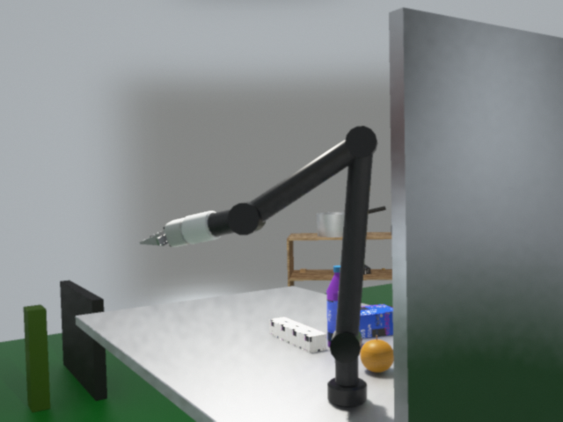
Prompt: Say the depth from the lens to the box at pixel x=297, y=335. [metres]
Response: Looking through the camera, the box at pixel x=297, y=335 is about 1.4 meters away.

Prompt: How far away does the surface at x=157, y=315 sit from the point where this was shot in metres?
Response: The surface at x=157, y=315 appears at a camera distance of 1.8 meters.

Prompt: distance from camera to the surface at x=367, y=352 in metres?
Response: Looking through the camera, the surface at x=367, y=352 is about 1.2 meters away.

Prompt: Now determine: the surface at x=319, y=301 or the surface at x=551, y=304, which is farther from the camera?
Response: Comparing how far the surface at x=319, y=301 and the surface at x=551, y=304 are from the camera, the farther is the surface at x=319, y=301.

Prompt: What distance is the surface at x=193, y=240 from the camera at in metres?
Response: The surface at x=193, y=240 appears at a camera distance of 1.1 meters.

